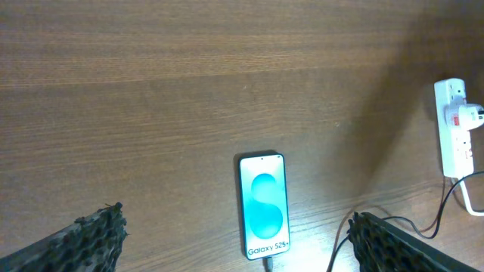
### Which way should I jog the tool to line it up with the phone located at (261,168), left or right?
right

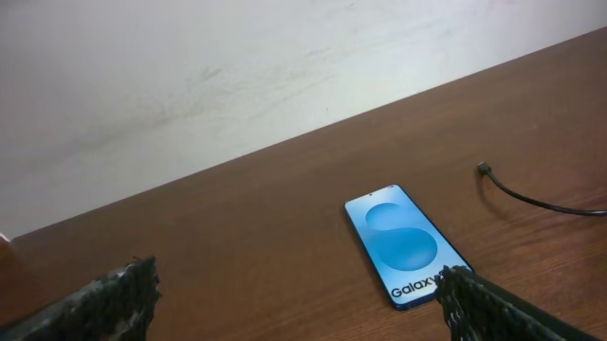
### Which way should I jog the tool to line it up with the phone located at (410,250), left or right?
right

